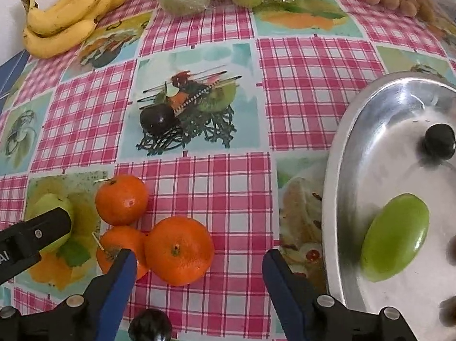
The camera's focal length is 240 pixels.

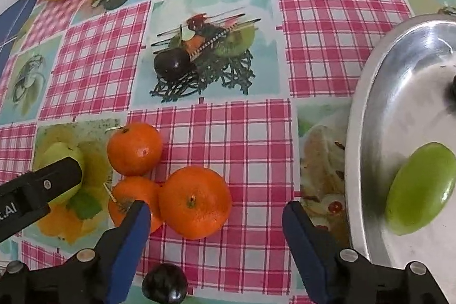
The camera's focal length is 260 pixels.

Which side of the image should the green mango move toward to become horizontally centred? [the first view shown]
left
